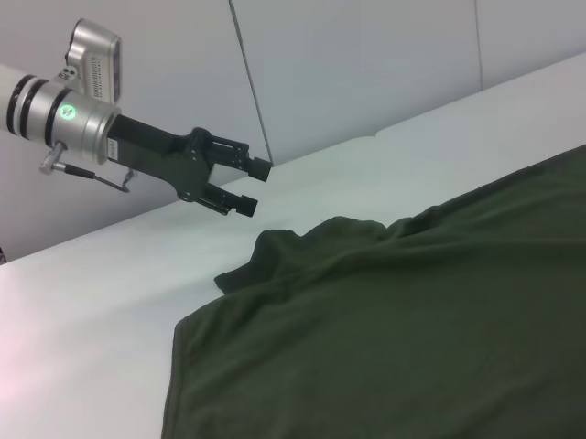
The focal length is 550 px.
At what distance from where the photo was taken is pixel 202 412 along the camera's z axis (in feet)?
1.243

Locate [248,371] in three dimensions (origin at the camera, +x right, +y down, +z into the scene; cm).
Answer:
(-3.6, 11.0, 40.4)

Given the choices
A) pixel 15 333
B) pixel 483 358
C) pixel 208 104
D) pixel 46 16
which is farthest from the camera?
pixel 208 104

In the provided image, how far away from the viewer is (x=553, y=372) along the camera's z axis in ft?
1.109

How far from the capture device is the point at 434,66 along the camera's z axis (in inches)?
34.81

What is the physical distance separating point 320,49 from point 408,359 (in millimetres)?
548

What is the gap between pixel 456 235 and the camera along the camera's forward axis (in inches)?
19.69

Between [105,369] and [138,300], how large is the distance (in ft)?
0.334

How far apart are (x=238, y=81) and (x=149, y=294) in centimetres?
35.2

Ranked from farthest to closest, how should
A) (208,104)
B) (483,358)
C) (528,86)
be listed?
(528,86)
(208,104)
(483,358)

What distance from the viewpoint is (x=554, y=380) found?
332 millimetres

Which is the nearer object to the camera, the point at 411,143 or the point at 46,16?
the point at 46,16

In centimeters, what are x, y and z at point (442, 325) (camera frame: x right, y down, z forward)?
(10.4, 7.5, 40.0)

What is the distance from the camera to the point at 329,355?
1.309ft

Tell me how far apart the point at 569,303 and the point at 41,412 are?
39.9 centimetres

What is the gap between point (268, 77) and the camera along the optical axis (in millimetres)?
788

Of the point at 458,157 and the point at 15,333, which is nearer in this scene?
the point at 15,333

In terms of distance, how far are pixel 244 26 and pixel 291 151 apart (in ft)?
0.627

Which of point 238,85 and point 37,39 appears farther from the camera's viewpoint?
point 238,85

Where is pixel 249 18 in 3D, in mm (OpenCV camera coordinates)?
(-66, -272, 749)

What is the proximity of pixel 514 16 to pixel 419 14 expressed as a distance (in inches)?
7.07

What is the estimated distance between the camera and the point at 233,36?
74.9cm

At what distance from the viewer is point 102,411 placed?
1.365 feet
